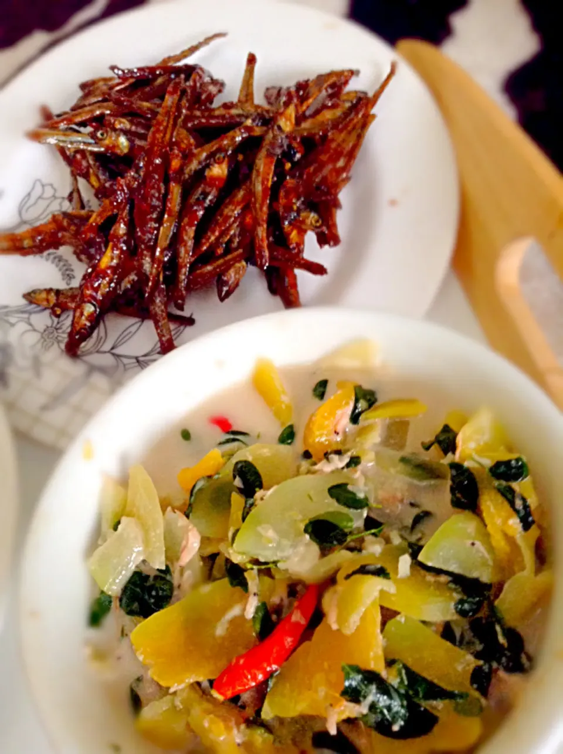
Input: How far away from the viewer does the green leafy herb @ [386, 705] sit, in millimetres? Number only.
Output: 305
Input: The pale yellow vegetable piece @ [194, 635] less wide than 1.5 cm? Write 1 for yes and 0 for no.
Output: 0
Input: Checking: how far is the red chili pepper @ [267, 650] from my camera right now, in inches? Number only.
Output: 12.3
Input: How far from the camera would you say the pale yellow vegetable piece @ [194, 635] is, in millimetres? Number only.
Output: 320
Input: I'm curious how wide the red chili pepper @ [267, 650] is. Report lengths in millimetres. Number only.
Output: 10
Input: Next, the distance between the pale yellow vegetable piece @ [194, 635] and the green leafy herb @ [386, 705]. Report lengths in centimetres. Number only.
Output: 6.6
